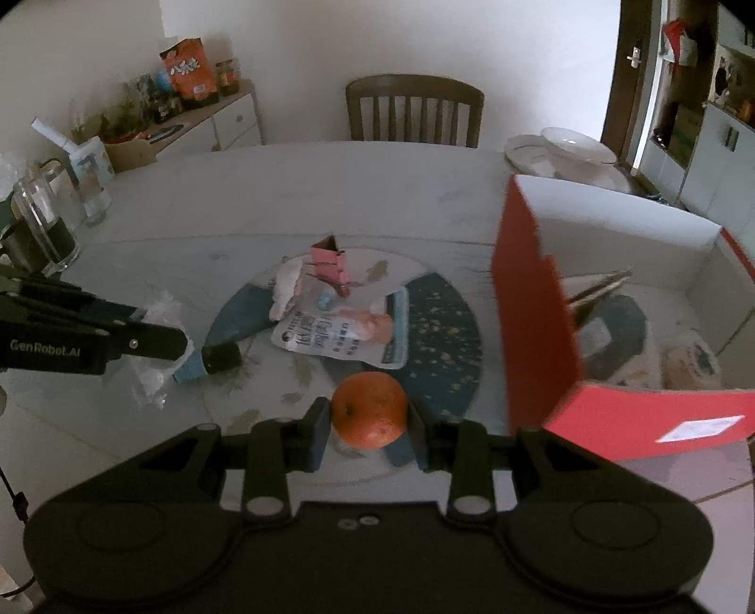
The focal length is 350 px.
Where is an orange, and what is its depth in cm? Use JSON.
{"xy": [369, 408], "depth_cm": 13.8}
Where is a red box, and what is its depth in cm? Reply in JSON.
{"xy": [533, 302], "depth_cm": 21.1}
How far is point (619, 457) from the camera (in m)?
0.195
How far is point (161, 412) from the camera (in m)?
0.254
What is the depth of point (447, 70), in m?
0.922
